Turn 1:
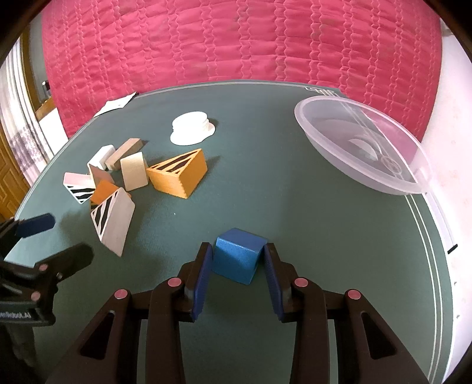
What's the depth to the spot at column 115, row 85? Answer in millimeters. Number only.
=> 441
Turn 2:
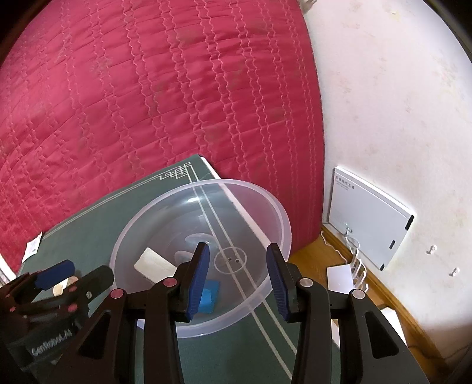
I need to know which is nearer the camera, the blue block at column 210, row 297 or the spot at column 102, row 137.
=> blue block at column 210, row 297
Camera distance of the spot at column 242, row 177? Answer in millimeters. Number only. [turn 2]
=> 585
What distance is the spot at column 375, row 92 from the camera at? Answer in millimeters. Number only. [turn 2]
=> 365
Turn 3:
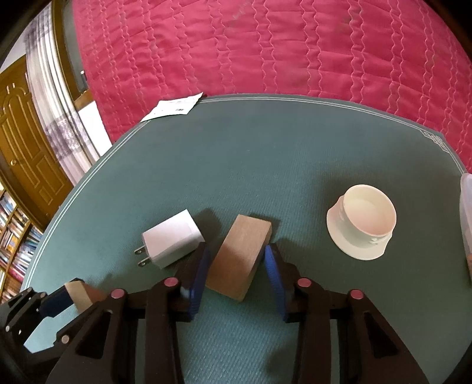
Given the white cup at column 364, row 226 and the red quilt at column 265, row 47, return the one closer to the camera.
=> white cup
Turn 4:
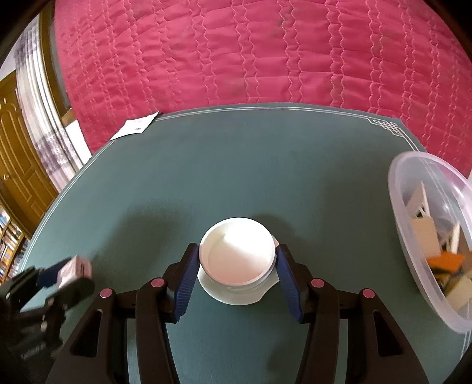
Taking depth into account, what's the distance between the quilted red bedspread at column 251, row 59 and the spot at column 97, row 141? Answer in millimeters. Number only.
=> 711
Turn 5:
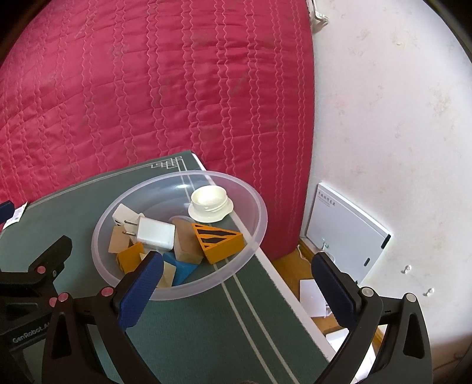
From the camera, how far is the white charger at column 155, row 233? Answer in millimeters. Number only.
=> 177
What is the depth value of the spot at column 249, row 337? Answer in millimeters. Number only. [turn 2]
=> 127
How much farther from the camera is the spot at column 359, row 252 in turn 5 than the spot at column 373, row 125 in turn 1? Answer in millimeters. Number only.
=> 338
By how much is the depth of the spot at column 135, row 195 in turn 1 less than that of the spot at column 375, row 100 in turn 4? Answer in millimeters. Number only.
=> 104
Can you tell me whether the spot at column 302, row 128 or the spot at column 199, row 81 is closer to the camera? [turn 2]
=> spot at column 199, row 81
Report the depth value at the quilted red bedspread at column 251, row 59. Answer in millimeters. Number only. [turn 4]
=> 314
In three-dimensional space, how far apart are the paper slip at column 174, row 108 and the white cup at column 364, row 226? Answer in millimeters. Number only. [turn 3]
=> 425
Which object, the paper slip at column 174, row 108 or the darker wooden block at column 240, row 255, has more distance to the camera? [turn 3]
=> paper slip
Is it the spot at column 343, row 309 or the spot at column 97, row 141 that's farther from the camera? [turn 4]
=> spot at column 97, row 141
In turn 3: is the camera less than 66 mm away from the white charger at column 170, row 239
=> no
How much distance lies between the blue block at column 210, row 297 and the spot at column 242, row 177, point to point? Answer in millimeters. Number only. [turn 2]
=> 464
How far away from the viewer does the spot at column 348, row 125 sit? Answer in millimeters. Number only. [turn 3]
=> 231
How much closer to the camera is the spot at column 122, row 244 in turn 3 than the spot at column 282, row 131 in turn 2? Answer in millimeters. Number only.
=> 413
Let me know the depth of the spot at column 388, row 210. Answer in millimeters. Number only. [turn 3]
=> 105
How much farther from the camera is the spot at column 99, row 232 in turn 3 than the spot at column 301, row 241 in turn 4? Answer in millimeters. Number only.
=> 30
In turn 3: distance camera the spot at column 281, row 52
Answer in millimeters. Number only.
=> 280
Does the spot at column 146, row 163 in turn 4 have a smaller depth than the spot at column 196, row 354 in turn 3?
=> no
